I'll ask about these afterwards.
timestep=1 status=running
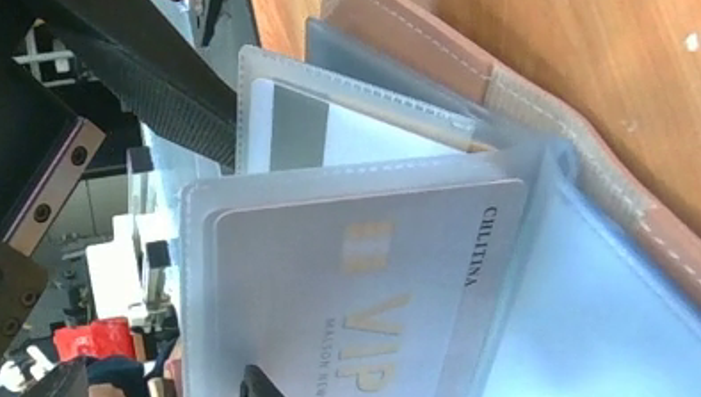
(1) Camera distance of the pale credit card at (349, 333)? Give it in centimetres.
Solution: 14.8 cm or so.
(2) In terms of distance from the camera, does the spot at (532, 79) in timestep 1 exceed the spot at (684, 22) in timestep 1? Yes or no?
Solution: Yes.
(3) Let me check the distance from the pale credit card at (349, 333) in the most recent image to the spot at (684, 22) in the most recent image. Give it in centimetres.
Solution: 7.3 cm
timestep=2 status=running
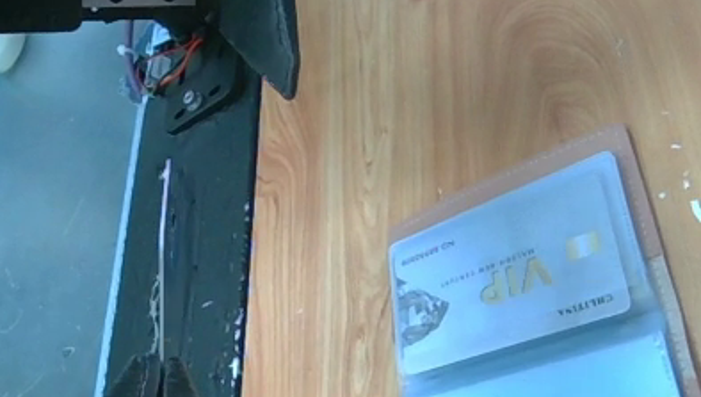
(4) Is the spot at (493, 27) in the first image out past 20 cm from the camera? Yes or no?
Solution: No.
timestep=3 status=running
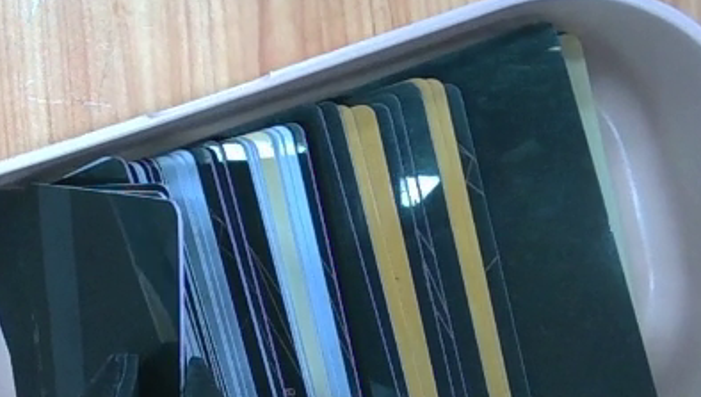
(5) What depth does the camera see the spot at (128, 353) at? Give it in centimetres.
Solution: Estimated at 14.1 cm.
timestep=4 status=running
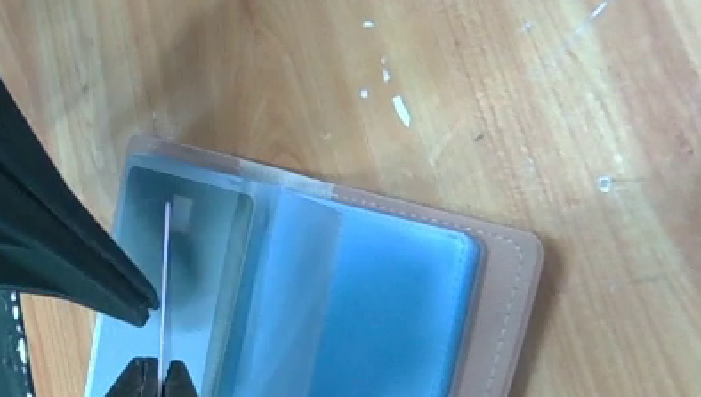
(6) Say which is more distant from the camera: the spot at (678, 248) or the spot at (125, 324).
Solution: The spot at (125, 324) is further away.
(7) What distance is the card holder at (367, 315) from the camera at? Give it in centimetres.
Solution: I'd say 19.0 cm.
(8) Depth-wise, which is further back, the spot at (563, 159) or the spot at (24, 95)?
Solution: The spot at (24, 95), by depth.
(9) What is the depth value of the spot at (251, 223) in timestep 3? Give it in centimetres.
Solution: Roughly 16.8 cm from the viewpoint.
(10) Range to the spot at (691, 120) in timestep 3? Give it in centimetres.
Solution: 17.2 cm from the camera.
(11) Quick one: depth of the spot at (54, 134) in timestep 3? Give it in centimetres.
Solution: Somewhere near 19.0 cm.
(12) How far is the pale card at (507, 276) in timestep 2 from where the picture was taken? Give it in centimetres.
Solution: Somewhere near 29.6 cm.
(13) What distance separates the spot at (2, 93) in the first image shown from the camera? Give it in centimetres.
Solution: Maybe 18.0 cm.
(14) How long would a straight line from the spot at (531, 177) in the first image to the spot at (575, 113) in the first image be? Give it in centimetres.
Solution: roughly 1.3 cm
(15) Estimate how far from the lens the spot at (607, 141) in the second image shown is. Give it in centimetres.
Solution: 30.8 cm or so.
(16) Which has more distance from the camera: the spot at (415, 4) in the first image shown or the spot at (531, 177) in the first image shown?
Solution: The spot at (415, 4) in the first image shown sits farther back.
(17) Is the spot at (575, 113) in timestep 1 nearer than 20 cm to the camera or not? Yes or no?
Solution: Yes.
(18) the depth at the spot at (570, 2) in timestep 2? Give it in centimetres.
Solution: About 35.1 cm.
